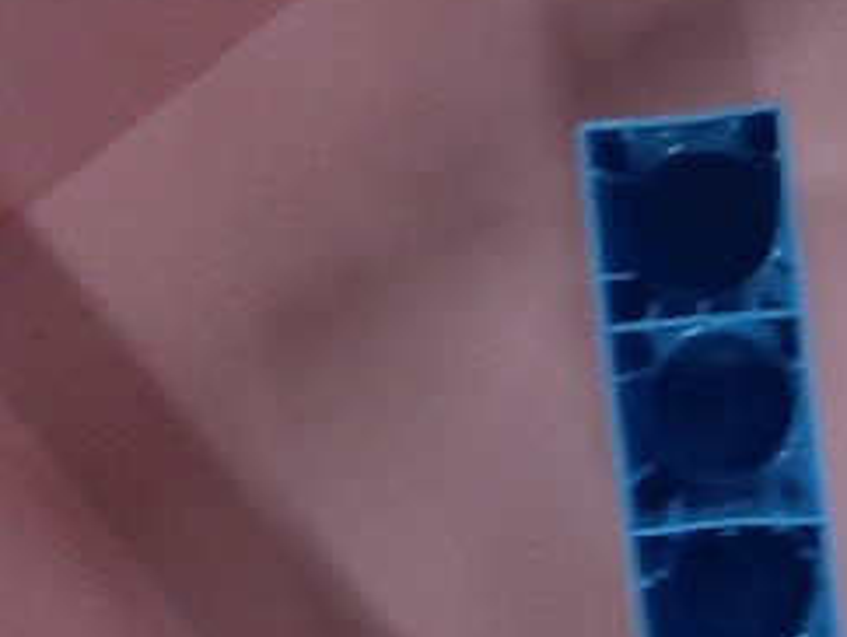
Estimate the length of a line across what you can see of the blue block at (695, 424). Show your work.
Real size: about 3.4 cm
Edges: (614, 433), (813, 412)
Size in pixels = sqrt((813 - 614)^2 + (433 - 412)^2) = 200 px
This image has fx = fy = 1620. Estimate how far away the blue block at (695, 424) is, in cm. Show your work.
Depth = focal length * real size / size in pixels = 1620 * 3.4 / 200 = 27.5 cm
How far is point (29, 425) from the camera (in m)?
0.31
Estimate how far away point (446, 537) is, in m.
0.31
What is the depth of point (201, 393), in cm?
30.8
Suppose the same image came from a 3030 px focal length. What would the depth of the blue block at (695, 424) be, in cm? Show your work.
Depth = focal length * real size / size in pixels = 3030 * 3.4 / 200 = 51.5 cm
